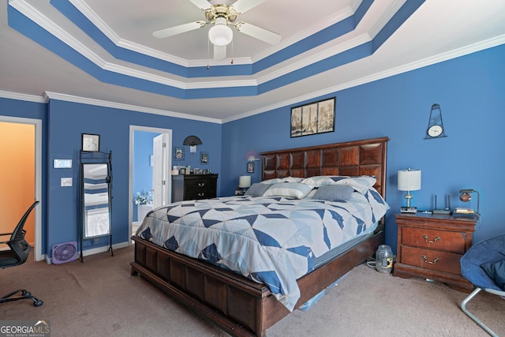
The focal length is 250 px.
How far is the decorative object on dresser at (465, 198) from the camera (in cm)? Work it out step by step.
Opposite edges: (460, 189), (478, 220)
True size ≈ 37.6 cm
Apparent size = √((478 - 460)² + (220 - 189)²) = 36 px
Depth = focal length · true size / apparent size = 250 · 37.6 / 36 = 261.1 cm
